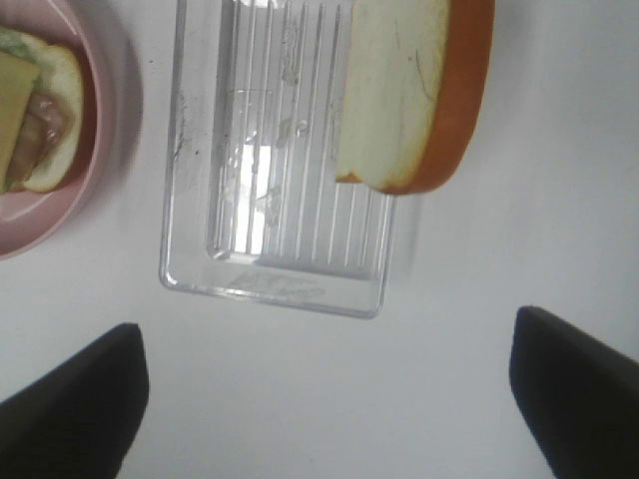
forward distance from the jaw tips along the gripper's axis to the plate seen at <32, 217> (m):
0.230
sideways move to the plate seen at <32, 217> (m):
left: 0.194
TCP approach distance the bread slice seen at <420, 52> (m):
0.106
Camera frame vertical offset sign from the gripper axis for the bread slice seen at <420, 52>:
up
